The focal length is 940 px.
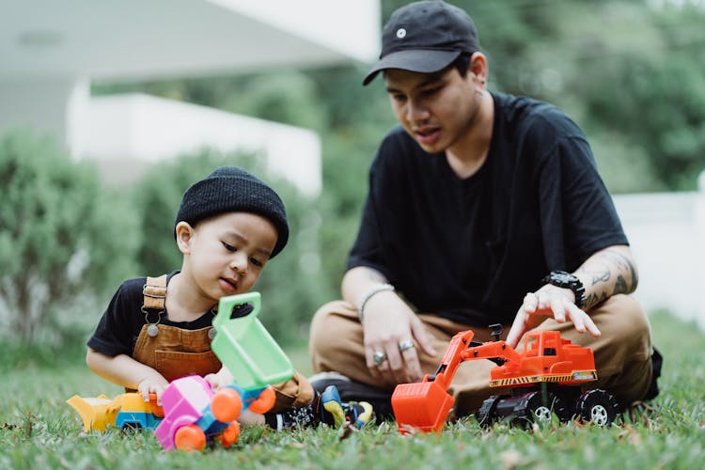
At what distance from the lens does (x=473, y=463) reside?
2443mm

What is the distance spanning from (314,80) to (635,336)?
26.2 m

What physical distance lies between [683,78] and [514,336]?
26.7 m

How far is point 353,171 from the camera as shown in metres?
23.2

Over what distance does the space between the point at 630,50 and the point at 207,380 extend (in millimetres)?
26678

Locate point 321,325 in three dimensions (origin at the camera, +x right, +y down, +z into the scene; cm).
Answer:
(-15, 42, 442)

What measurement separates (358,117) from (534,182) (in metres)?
24.4

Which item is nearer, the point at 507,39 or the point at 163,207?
the point at 163,207

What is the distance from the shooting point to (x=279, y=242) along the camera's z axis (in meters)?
3.60

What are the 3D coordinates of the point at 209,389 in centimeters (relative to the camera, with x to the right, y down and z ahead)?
(-46, 50, 306)

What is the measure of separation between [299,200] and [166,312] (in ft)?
24.4

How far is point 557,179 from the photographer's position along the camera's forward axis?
3.97 metres

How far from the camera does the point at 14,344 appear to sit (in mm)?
8141

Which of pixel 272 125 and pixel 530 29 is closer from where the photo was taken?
pixel 272 125

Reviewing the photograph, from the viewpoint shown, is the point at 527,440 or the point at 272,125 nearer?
the point at 527,440

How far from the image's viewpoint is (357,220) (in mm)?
16234

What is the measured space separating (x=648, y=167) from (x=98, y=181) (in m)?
23.3

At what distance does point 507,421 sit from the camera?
10.5 feet

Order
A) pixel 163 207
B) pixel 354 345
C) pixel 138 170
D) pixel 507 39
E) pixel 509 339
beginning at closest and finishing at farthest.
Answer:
pixel 509 339, pixel 354 345, pixel 163 207, pixel 138 170, pixel 507 39

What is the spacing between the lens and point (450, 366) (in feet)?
10.5

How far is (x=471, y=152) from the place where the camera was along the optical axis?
4.38 meters

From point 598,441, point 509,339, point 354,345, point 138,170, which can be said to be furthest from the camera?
point 138,170

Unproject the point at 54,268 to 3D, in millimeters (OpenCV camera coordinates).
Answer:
(-2619, 293, 8281)
